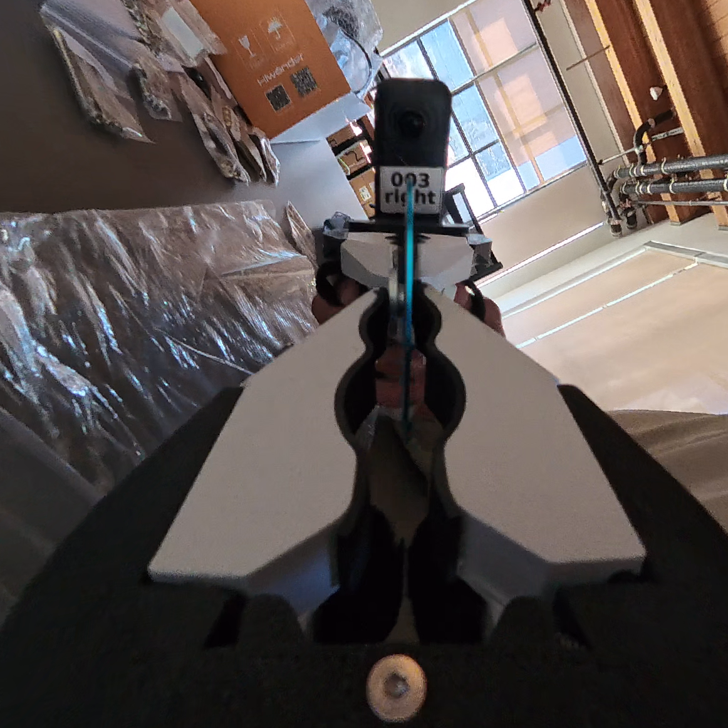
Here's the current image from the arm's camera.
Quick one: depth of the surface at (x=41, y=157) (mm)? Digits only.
175
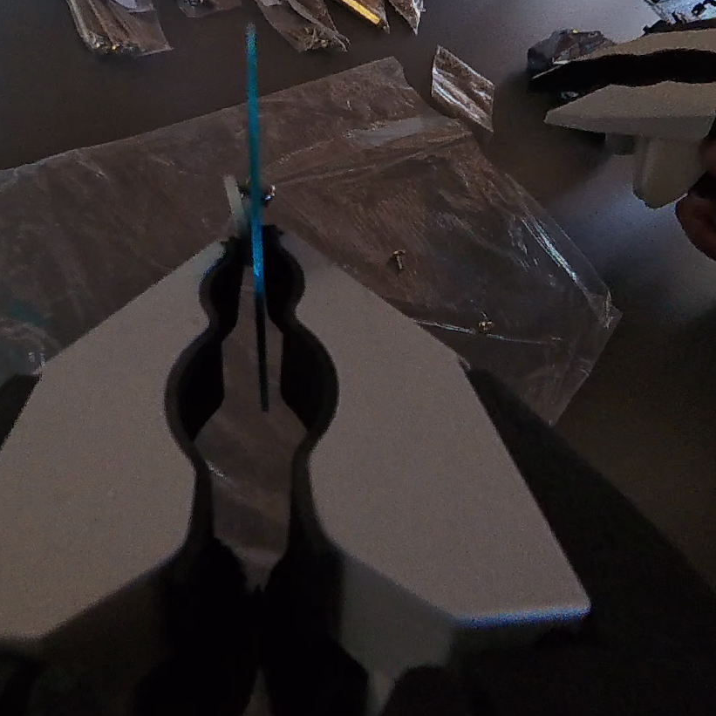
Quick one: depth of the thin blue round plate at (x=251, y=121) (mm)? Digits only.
130
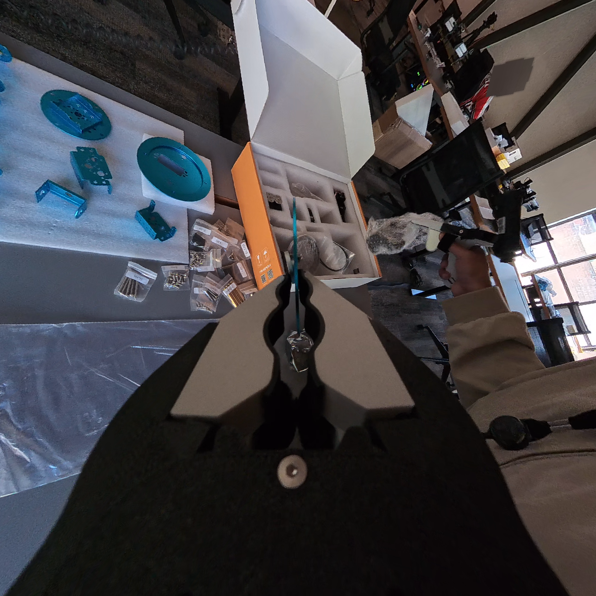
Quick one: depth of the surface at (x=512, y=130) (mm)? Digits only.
4968
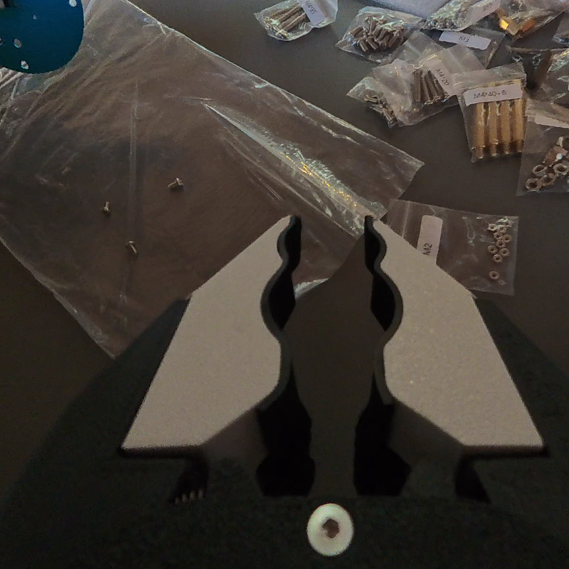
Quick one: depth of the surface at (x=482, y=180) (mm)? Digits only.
181
